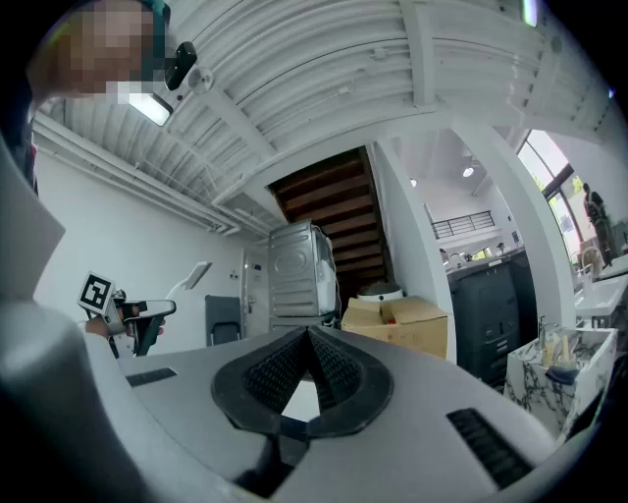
What's the z-distance of point (401, 268) from the camera? about 1.73 meters
Distance of point (225, 255) from the lens? about 2.43 meters
Can you tell how far point (274, 239) is from the camera? about 1.43 meters
